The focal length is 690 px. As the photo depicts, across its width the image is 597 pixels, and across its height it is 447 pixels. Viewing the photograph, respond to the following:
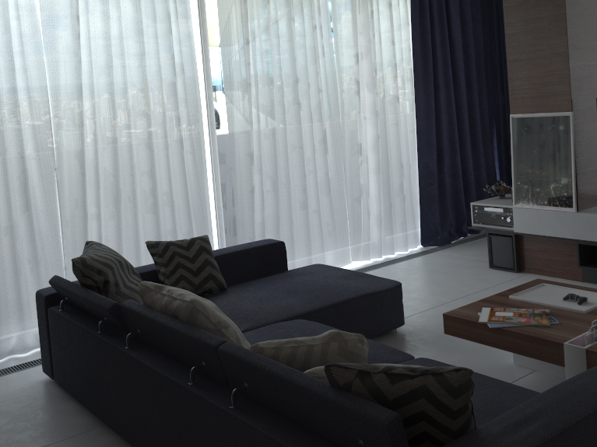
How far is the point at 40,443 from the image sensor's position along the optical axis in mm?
3174

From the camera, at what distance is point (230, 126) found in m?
5.04

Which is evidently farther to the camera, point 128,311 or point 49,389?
point 49,389

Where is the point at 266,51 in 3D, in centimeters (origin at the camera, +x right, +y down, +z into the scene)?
(-24, -132, 516)

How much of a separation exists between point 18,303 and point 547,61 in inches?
154

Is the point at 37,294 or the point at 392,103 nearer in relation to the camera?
the point at 37,294

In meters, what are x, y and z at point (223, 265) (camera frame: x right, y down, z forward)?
(-0.47, 0.26, 4.42)

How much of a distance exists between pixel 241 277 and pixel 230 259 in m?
0.16

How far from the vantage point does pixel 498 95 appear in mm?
6837

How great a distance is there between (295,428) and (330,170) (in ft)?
12.2

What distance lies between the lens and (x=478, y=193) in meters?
6.91

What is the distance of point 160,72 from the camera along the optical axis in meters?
4.69

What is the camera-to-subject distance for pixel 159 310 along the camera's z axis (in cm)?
289

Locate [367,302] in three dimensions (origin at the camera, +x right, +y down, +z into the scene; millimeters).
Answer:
(395, 444, 4051)

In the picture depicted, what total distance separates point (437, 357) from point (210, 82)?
256cm

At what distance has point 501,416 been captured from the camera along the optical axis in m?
2.02

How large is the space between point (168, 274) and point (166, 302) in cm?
121

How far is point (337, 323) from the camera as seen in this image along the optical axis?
3916mm

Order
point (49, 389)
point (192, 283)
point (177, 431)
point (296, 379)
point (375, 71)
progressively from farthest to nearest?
point (375, 71) → point (192, 283) → point (49, 389) → point (177, 431) → point (296, 379)

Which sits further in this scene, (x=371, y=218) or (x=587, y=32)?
(x=371, y=218)

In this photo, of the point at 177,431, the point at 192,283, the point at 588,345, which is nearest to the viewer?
the point at 177,431

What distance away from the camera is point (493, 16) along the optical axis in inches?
265

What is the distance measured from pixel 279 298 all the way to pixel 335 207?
1.95m
